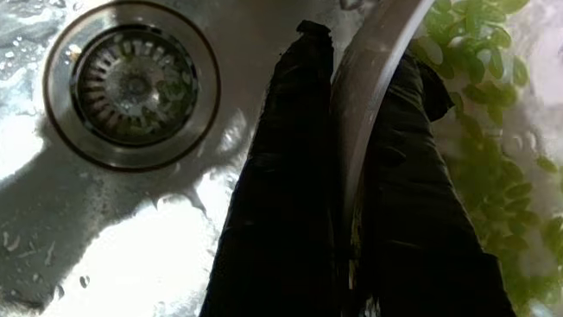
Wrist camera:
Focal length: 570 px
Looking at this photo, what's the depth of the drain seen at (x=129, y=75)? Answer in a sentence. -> Relative to the camera, the drain seen at (x=129, y=75) sits at a depth of 41.4 centimeters.
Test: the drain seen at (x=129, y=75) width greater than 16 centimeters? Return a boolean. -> false
